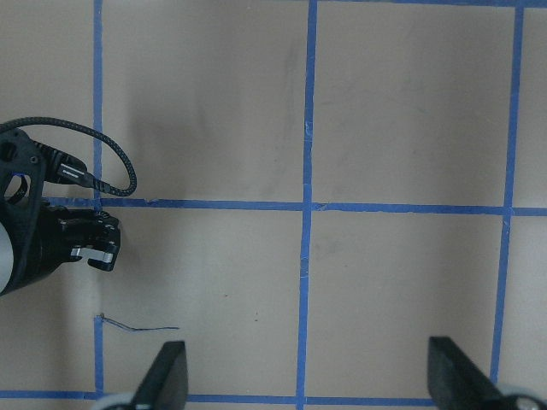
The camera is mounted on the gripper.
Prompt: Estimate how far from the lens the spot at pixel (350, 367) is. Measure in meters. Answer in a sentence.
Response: Along the camera's viewing axis, the spot at pixel (350, 367) is 0.486 m out.

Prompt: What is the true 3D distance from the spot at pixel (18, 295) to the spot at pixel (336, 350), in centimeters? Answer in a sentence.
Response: A string stretched from the spot at pixel (18, 295) to the spot at pixel (336, 350) would measure 38.9 cm.

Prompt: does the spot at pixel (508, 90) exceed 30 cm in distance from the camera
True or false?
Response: True.

